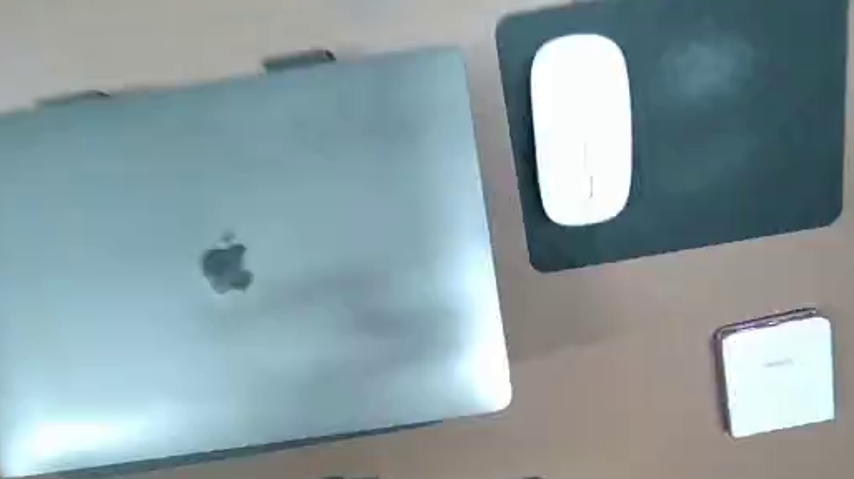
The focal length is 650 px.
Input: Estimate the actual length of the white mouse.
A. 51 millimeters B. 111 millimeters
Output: B
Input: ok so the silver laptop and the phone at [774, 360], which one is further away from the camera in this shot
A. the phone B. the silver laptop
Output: A
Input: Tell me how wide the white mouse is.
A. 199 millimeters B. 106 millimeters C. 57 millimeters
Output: C
